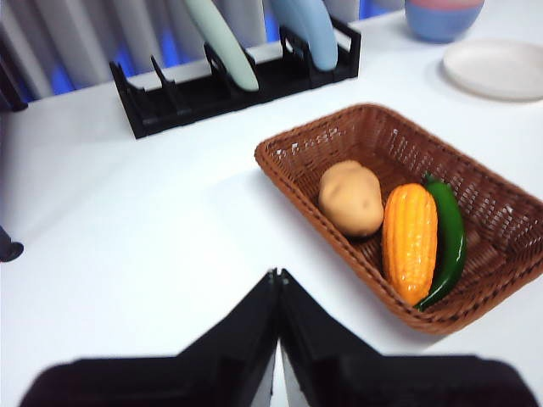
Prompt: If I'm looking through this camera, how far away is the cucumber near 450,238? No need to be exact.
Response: The camera is 38 centimetres from the cucumber near 450,238.

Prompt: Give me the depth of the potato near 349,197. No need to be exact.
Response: 38 centimetres, roughly.

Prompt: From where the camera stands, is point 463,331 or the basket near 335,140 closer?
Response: point 463,331

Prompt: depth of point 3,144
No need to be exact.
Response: 61 centimetres.

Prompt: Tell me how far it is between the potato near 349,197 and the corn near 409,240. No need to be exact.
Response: About 7 centimetres, straight-line.

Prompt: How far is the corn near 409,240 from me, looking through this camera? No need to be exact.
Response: I'd estimate 36 centimetres.

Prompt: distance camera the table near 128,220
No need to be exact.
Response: Somewhere near 48 centimetres.

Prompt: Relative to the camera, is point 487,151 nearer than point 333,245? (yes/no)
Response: No.

